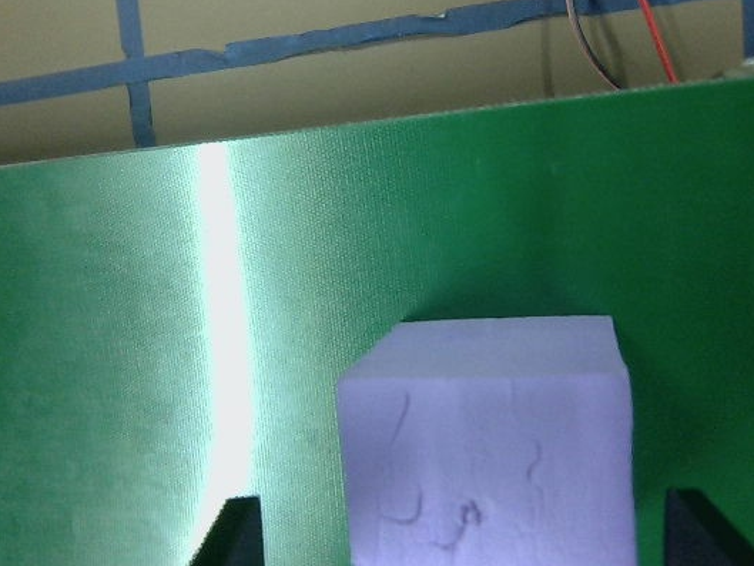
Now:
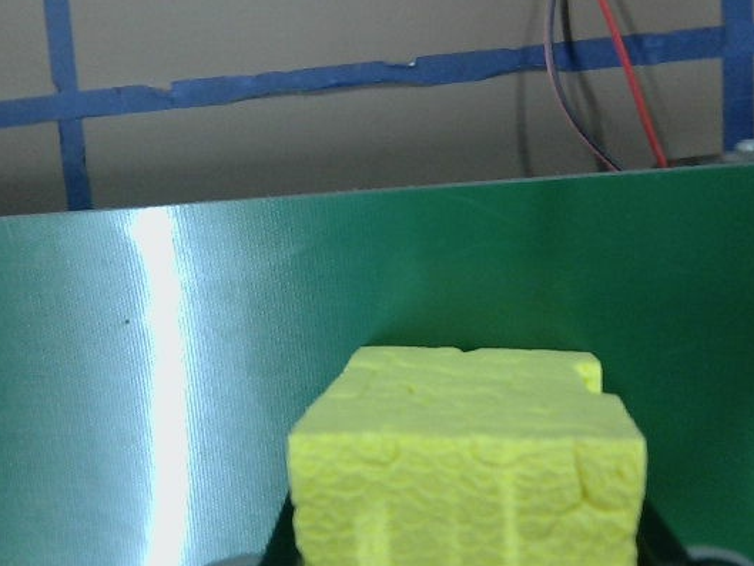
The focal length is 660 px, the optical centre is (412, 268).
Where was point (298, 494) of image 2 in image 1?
moved
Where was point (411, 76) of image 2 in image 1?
[442, 27]
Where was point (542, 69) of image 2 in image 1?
[564, 14]
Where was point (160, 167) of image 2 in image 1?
[217, 123]
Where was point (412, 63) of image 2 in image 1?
[443, 15]
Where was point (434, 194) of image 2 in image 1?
[453, 125]
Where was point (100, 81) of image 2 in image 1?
[163, 47]
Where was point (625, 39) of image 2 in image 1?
out of view
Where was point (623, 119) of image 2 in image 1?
[645, 59]
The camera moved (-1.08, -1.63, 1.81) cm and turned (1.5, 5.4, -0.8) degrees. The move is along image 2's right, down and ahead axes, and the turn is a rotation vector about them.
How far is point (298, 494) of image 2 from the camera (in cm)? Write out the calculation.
Match in image 1: it moved, so can't triangulate
Estimated depth ≈ 11.8 cm
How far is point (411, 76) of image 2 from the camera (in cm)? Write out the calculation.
Match in image 1: (442, 27)
Lens distortion: small
Corrected for the turn = (442, 27) rotated by (-1.5, -5.4, 0.8) degrees = (383, 46)
Disparity in y = 46 − 76 = -30 px
Pixels from centre = 46 − 268 = -222 px
Depth = (focal length × move down − pixels from centre × move ahead) ÷ disparity = (660 × (-1.63) − (-222) × 1.81) ÷ (-30) = (-1075.8 − (-401.82)) ÷ (-30) = -673.98 ÷ (-30) = 22.5 cm
